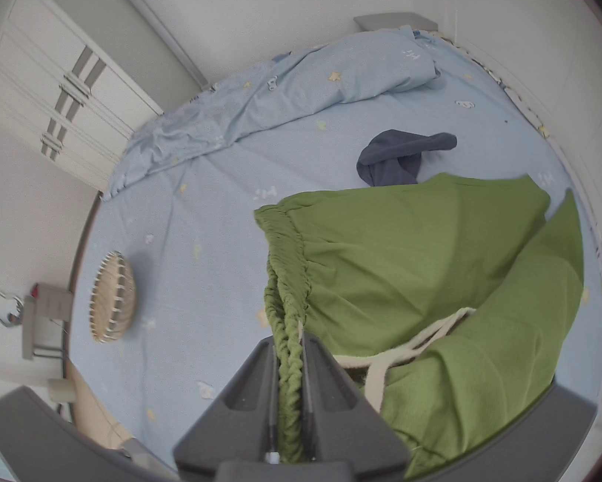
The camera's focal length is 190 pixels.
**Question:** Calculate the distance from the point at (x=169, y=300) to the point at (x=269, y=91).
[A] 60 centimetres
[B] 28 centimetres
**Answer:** [A] 60 centimetres

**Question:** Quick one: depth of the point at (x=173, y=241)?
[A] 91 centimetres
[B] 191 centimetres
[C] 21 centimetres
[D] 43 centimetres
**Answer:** [D] 43 centimetres

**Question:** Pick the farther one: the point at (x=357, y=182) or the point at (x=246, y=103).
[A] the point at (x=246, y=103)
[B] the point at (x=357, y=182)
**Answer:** [A] the point at (x=246, y=103)

